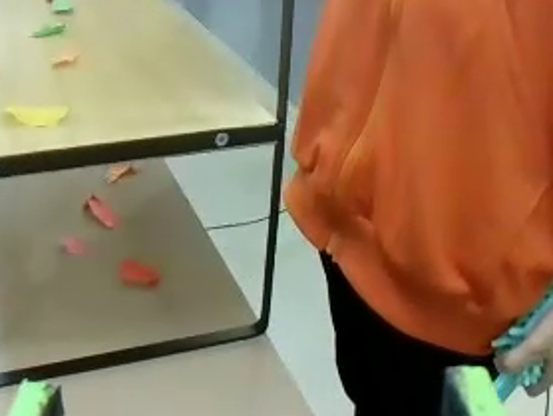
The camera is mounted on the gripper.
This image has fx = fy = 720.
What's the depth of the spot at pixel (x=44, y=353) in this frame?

I'd estimate 46.0 cm.

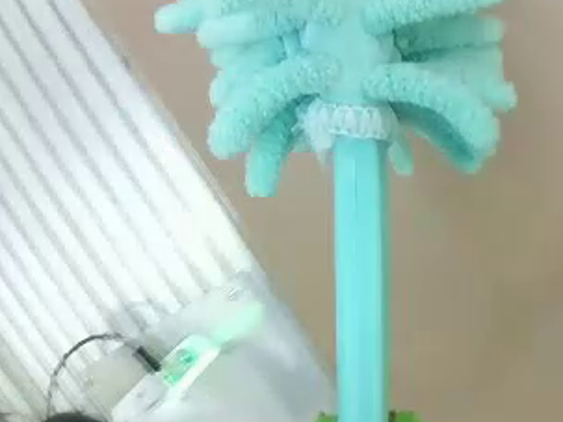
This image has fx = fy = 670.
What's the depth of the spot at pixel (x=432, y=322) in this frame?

I'd estimate 43.2 cm.

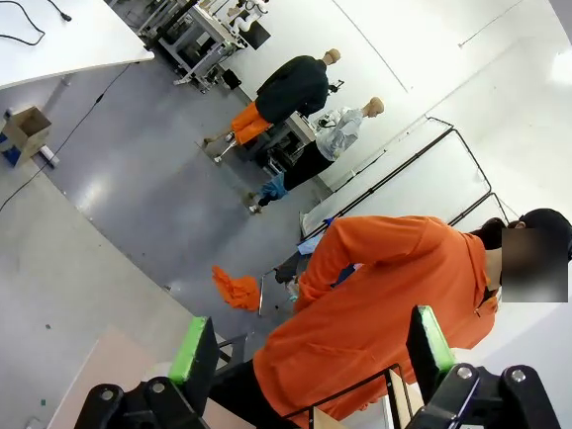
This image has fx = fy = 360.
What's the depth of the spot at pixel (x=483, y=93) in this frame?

I'd estimate 422.3 cm.

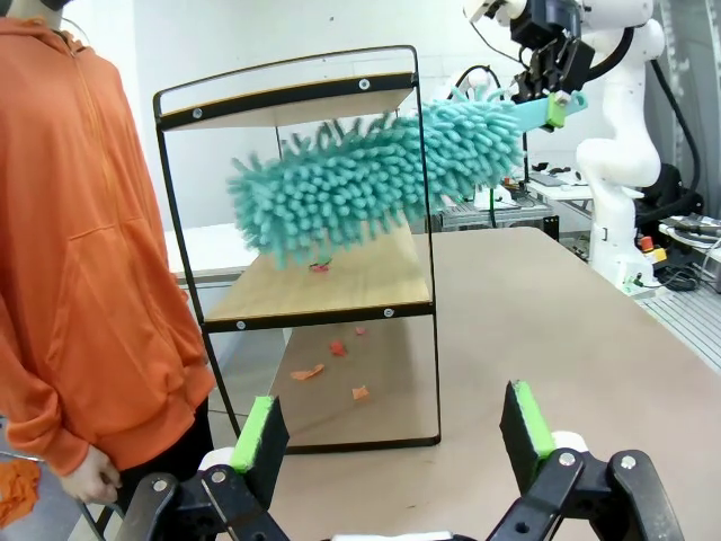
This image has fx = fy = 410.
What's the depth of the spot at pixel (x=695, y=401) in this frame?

I'd estimate 35.0 cm.

